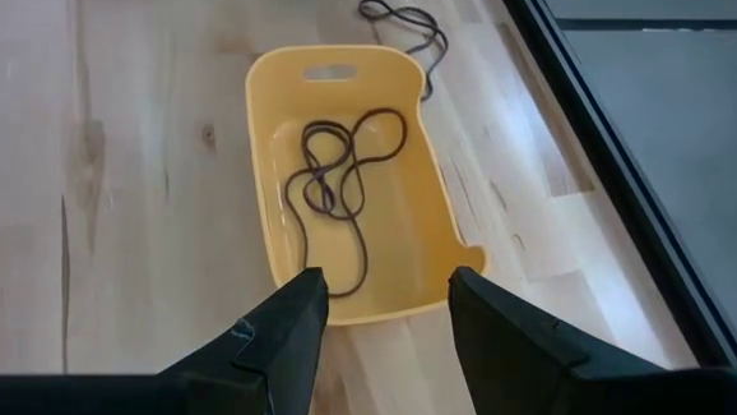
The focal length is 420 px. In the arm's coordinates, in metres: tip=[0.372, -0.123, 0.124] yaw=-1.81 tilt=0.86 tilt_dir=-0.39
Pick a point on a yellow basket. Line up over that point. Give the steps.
Yellow basket: at (417, 252)
Where the gripper would land: (333, 362)
Gap right in the picture: about 0.048 m
Gap up in the picture: about 0.063 m
Picture right, in the arm's axes = (cos(yaw), sin(yaw)) = (cos(-1.81), sin(-1.81)) = (-0.237, -0.972)
Picture up, in the arm's axes = (-sin(yaw), cos(yaw)) = (0.972, -0.237)
Move = gap right * picture right + gap up * picture up = 0.048 * (-0.237, -0.972) + 0.063 * (0.972, -0.237) = (0.050, -0.062) m
Target = tip + move = (0.372, -0.123) + (0.050, -0.062) = (0.422, -0.185) m
Length of the move = sqrt(0.050^2 + (-0.062)^2) = 0.080 m
Lined up before moving (within 0.02 m)? 0.080 >= 0.02, so no
